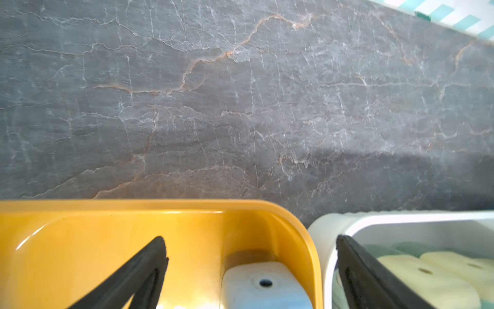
How big is the sideways gap from the hand to the yellow tray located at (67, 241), and which way? (in cm) No need to be exact. -> Left: 15 cm
Ignoring left-right and up-down, how far ahead of the fingers along the tool axis is the yellow tray? (in cm) No need to be exact. -> 3 cm
